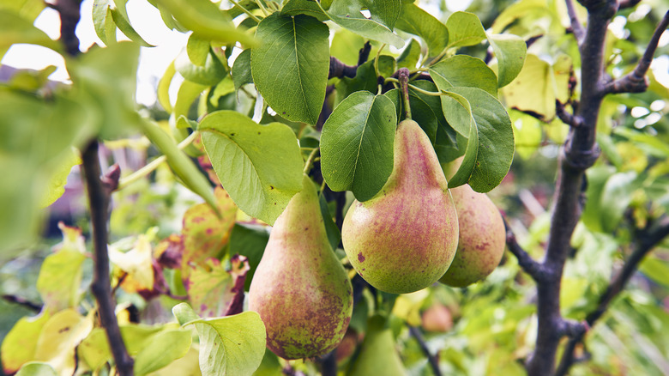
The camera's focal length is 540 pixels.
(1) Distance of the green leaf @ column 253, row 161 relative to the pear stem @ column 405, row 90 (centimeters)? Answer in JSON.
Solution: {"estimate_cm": 10.6}
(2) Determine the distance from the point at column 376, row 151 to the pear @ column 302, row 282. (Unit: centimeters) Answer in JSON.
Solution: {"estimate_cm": 9.3}
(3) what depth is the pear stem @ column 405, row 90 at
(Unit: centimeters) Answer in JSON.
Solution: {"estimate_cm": 33.6}
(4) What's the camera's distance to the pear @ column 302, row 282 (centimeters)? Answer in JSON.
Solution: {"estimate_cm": 33.3}
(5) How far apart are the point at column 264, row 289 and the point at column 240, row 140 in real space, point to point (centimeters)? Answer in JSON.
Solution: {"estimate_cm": 9.9}
